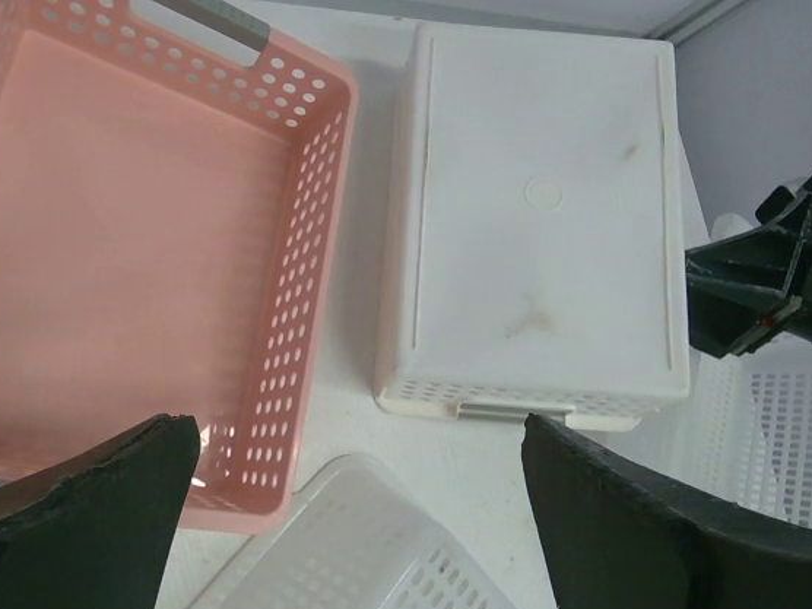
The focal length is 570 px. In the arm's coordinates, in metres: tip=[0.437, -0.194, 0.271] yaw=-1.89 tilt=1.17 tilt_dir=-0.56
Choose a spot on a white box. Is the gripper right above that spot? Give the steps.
White box: at (535, 291)
Where the gripper would land: (166, 463)
Gap right in the image ≈ 0.218 m
Gap up in the image ≈ 0.119 m
Image right, in the arm's axes = (cos(yaw), sin(yaw)) = (cos(-1.89), sin(-1.89)) = (-0.314, -0.949)
Image up, in the arm's axes = (-sin(yaw), cos(yaw)) = (0.949, -0.314)
Move = gap right × image right + gap up × image up = 0.218 × (-0.314, -0.949) + 0.119 × (0.949, -0.314) = (0.044, -0.244) m
New position = tip + move = (0.437, -0.194) + (0.044, -0.244) = (0.481, -0.438) m
Distance to move = √(0.044² + (-0.244)²) = 0.248 m
Lined up (within 0.02 m)? 0.248 ≥ 0.02, so no
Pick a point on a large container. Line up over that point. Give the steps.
Large container: at (113, 211)
Where the gripper would land: (166, 463)
Gap right in the image ≈ -0.048 m
Gap up in the image ≈ 0.158 m
Image right, in the arm's axes = (cos(yaw), sin(yaw)) = (cos(-1.89), sin(-1.89)) = (-0.314, -0.949)
Image up, in the arm's axes = (-sin(yaw), cos(yaw)) = (0.949, -0.314)
Move = gap right × image right + gap up × image up = -0.048 × (-0.314, -0.949) + 0.158 × (0.949, -0.314) = (0.165, -0.004) m
New position = tip + move = (0.437, -0.194) + (0.165, -0.004) = (0.602, -0.198) m
Distance to move = √(0.165² + (-0.004)²) = 0.165 m
Lined up to begin with (within 0.02 m)? 0.165 ≥ 0.02, so no
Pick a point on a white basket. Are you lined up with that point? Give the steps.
White basket: at (359, 602)
Where the gripper would land: (166, 463)
Gap right in the image ≈ 0.089 m
Gap up in the image ≈ -0.075 m
Image right, in the arm's axes = (cos(yaw), sin(yaw)) = (cos(-1.89), sin(-1.89)) = (-0.314, -0.949)
Image up, in the arm's axes = (-sin(yaw), cos(yaw)) = (0.949, -0.314)
Move = gap right × image right + gap up × image up = 0.089 × (-0.314, -0.949) + (-0.075) × (0.949, -0.314) = (-0.099, -0.061) m
New position = tip + move = (0.437, -0.194) + (-0.099, -0.061) = (0.338, -0.255) m
Distance to move = √((-0.099)² + (-0.061)²) = 0.116 m
Lined up (within 0.02 m)? 0.116 ≥ 0.02, so no
